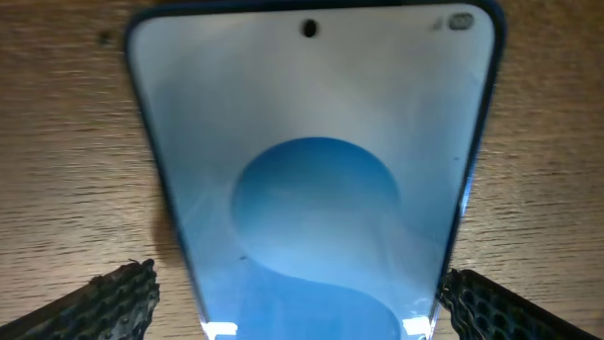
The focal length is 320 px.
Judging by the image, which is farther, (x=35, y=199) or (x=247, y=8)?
(x=35, y=199)

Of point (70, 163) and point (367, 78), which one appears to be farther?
point (70, 163)

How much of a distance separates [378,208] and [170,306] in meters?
0.084

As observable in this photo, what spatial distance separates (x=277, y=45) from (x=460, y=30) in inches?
1.38

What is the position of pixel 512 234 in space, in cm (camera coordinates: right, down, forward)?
(6.5, 2.0, 9.7)

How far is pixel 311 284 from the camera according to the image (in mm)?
94

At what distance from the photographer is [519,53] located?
7.3 centimetres

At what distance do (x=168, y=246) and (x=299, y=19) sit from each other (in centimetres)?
7.8

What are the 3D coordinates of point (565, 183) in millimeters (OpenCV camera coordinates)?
(75, 4, 89)

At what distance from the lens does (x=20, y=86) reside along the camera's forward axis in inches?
3.05

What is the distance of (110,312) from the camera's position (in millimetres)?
81

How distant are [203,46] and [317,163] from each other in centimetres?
3.4

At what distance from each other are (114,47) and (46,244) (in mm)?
69

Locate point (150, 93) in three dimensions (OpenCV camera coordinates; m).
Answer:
(-0.032, -0.016, 0.068)

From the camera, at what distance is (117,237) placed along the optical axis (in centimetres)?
9.9

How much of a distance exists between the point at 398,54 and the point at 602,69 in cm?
5.3

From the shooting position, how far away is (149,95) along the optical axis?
0.068 meters

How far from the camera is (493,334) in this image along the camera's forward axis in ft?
0.257

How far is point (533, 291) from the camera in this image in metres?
0.109

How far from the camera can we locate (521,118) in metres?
0.080
